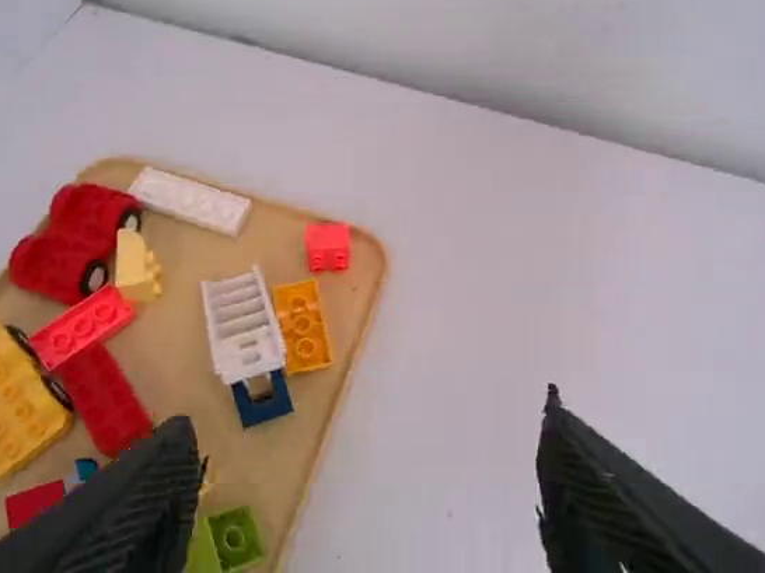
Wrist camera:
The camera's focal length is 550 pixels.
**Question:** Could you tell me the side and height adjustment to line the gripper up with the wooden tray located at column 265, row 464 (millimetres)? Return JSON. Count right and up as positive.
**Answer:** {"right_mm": -64, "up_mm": -205}

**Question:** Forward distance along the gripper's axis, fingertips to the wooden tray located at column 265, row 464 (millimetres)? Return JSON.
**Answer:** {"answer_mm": 177}

